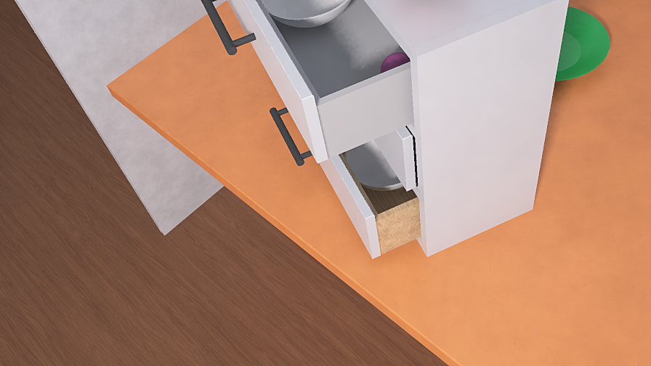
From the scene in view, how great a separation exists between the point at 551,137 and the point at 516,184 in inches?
6.70

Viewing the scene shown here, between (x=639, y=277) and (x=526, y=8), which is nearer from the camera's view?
(x=526, y=8)

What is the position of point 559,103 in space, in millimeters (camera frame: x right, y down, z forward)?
(346, -118, 984)

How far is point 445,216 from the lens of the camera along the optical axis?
0.81 metres

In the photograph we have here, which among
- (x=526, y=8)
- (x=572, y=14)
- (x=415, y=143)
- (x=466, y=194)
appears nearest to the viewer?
(x=526, y=8)

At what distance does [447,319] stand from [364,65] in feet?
1.05

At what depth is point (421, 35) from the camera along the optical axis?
60.7 centimetres

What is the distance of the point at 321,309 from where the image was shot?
1.60m

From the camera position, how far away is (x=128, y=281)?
1731 mm

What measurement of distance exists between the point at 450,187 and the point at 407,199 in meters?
0.14

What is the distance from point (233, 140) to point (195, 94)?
0.14m

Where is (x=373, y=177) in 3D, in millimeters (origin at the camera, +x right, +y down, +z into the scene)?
(66, -8, 926)

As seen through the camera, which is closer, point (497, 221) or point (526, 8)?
point (526, 8)

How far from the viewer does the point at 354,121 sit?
654mm

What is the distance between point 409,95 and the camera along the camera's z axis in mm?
658

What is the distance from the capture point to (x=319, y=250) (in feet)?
2.93

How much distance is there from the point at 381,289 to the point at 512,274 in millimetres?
164

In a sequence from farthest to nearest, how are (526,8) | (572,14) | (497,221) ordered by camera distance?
(572,14)
(497,221)
(526,8)

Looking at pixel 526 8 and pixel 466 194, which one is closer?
pixel 526 8

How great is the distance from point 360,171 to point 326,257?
0.13m

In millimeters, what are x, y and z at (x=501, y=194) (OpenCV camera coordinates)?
(217, 15, 823)

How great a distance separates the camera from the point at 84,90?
4.545 ft

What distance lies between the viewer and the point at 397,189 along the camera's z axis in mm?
913
